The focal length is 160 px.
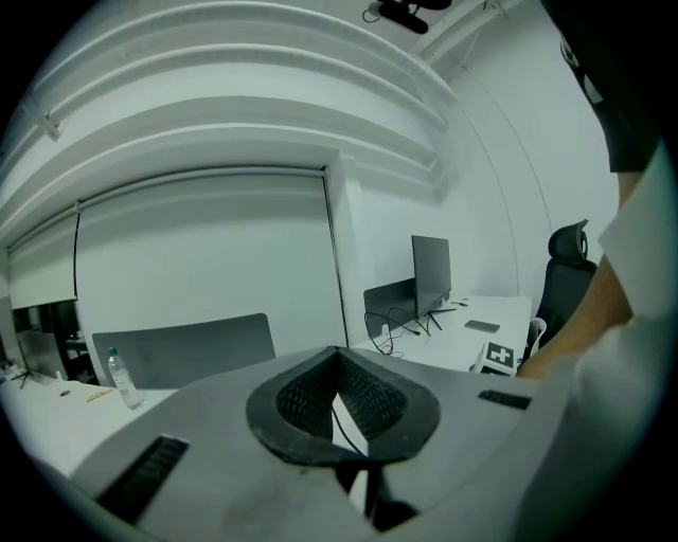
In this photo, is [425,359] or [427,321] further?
[427,321]

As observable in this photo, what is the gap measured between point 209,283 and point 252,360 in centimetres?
46.2

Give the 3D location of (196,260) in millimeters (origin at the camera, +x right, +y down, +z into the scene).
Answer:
(-710, -42, 649)

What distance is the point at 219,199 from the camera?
0.708 meters

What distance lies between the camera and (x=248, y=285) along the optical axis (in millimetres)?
760

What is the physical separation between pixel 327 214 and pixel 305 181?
0.842ft

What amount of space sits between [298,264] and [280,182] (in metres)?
0.506

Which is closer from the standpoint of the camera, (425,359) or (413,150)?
(425,359)

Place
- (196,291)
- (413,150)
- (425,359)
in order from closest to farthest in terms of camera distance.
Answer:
(425,359) → (196,291) → (413,150)

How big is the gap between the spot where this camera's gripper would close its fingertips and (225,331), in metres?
0.556

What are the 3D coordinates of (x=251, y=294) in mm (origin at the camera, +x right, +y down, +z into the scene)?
(-446, 133, 765)

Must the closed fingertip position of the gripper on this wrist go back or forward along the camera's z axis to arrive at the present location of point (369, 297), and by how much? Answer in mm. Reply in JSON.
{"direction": "forward", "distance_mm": 621}

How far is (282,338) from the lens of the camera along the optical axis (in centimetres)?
81.6

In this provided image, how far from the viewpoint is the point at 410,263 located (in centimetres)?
101.4

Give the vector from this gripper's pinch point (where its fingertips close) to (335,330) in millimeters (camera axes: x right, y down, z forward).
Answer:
(-22, 330, 842)

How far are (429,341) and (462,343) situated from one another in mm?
141

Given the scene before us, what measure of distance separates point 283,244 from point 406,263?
30.32 inches

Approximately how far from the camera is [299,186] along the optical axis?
907 millimetres

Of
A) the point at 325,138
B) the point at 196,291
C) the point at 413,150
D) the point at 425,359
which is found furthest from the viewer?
the point at 413,150

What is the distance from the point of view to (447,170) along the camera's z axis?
1137 mm

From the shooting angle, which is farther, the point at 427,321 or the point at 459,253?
the point at 459,253

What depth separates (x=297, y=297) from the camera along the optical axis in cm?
86.6

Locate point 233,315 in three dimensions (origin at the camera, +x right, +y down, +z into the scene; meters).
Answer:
(-0.533, 0.240, 0.717)

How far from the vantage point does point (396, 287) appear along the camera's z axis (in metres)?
0.815

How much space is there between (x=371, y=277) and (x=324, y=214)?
1.619 feet

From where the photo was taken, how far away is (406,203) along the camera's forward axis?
1041mm

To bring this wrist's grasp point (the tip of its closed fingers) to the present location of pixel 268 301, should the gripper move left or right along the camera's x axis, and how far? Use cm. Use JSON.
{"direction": "left", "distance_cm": 37.4}
